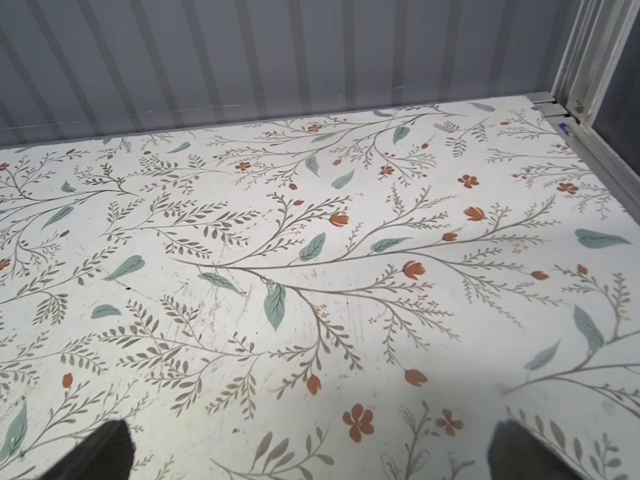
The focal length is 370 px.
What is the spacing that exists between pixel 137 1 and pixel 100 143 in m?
0.155

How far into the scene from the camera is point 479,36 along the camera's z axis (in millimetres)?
408

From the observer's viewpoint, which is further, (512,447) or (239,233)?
(239,233)

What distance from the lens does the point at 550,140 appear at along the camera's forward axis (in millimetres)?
350

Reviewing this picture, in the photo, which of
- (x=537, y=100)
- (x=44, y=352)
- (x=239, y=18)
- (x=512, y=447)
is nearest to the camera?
(x=512, y=447)

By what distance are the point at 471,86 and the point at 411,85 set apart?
73 mm

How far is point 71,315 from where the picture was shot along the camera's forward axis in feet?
0.868

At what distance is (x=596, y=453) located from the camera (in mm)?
179

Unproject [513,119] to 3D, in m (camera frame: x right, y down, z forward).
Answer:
(0.197, -0.116, 0.380)

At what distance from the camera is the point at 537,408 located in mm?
194

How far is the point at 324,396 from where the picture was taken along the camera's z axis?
209 mm

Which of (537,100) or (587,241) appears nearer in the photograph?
(587,241)

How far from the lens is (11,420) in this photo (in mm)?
216

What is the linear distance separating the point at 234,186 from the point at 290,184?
54 mm

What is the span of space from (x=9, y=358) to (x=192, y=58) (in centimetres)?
33.3

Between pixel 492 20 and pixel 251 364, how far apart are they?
1.340 feet

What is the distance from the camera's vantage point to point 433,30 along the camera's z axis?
40.4cm

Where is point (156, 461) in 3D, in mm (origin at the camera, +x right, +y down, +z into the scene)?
(-85, 108, 194)

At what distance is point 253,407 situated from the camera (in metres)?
0.208

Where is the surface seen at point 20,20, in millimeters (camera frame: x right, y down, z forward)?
(-334, -229, 397)

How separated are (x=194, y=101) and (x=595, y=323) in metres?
0.451

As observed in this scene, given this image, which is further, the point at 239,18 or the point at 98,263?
the point at 239,18

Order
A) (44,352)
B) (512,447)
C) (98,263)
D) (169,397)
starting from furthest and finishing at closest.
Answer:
(98,263), (44,352), (169,397), (512,447)
